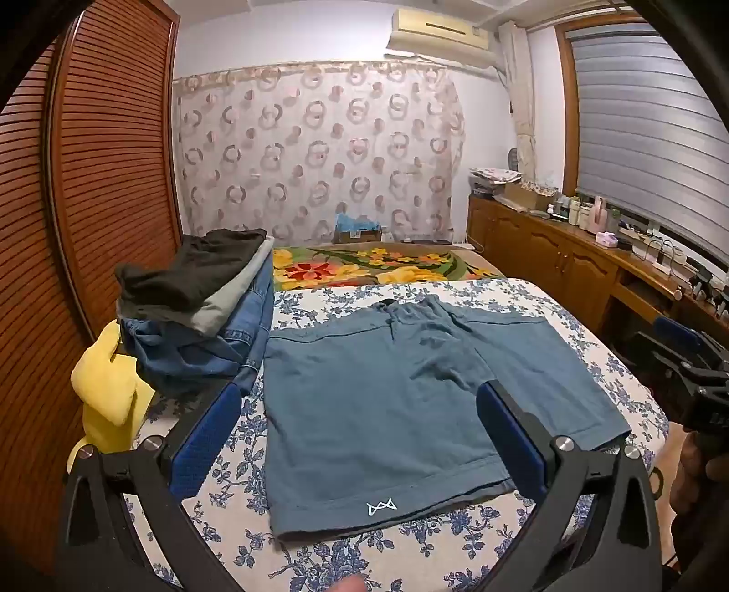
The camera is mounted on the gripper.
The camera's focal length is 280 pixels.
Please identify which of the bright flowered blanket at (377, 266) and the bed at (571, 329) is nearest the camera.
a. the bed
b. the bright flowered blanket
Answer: a
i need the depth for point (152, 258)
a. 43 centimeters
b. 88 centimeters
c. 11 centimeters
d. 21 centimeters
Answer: b
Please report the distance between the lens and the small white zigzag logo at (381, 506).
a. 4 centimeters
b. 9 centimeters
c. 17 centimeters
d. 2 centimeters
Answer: c
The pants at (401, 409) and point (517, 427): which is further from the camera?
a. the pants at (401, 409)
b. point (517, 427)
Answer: a
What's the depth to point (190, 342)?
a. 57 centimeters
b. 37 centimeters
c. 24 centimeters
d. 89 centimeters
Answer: c
